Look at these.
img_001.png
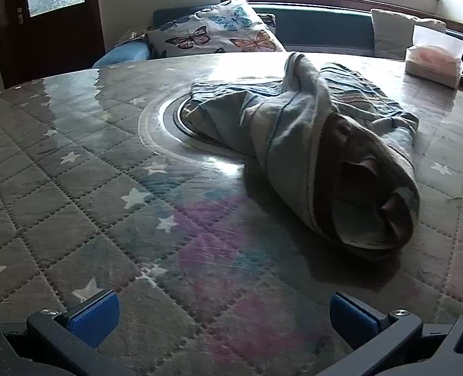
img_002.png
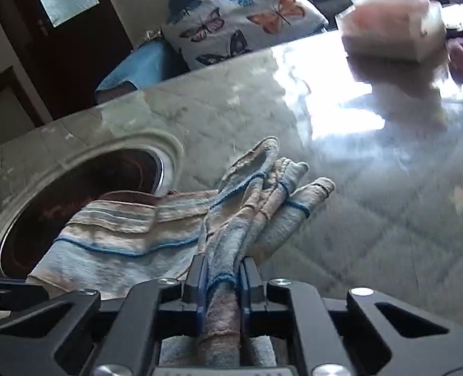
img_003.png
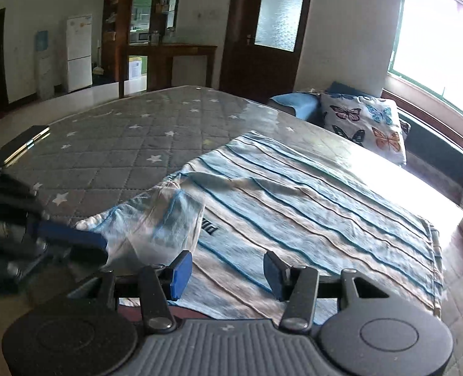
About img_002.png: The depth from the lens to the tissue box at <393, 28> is 0.384 metres.
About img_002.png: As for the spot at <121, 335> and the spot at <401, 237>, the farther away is the spot at <401, 237>.
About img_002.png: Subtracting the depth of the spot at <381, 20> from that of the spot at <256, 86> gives 0.094 metres.
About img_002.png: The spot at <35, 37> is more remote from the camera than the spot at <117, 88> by 0.964 metres.
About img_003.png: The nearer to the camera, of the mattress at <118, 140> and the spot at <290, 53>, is the mattress at <118, 140>.
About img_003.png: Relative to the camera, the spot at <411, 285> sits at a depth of 0.200 metres.
